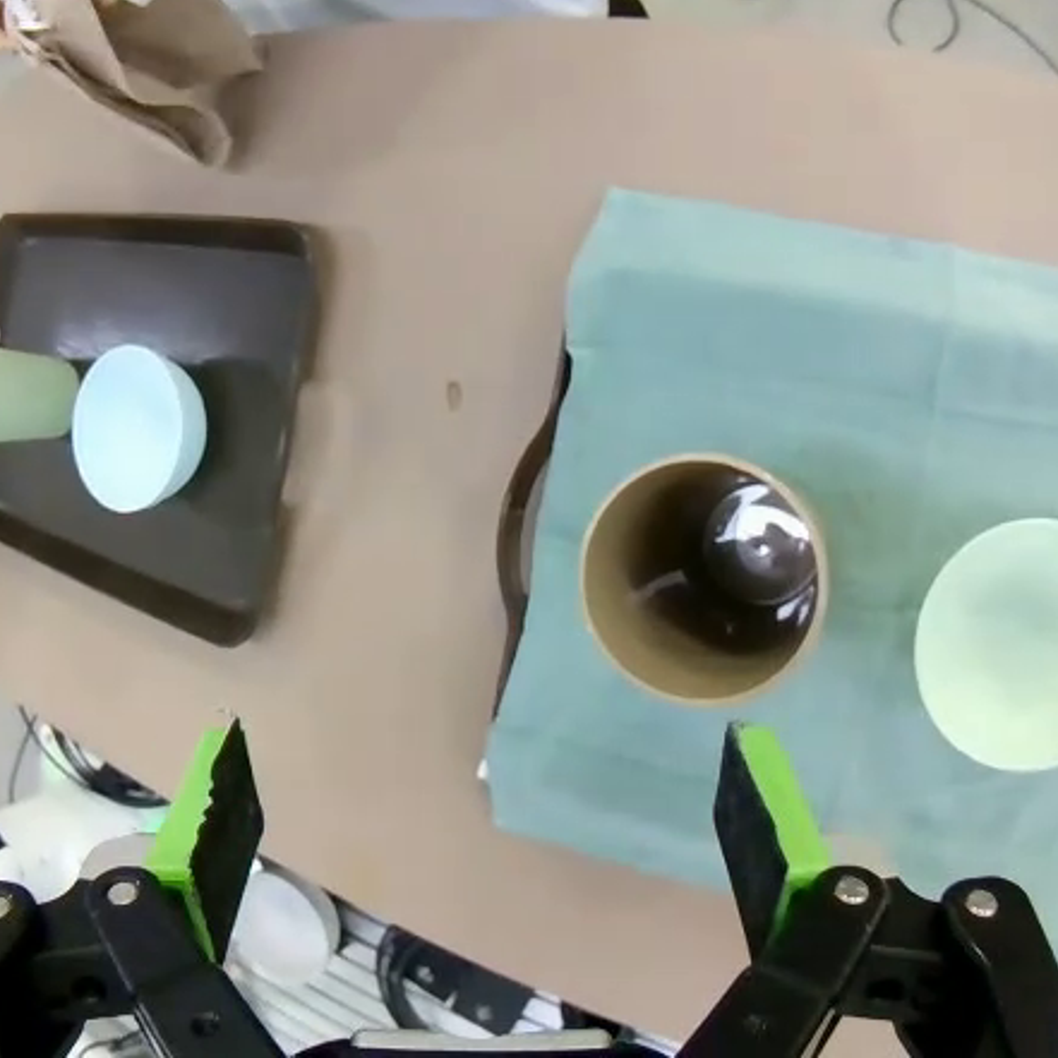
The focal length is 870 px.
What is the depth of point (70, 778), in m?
0.861
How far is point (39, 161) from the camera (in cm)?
69.1
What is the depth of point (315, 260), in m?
0.552
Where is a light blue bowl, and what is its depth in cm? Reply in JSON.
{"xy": [140, 416], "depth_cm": 55.7}
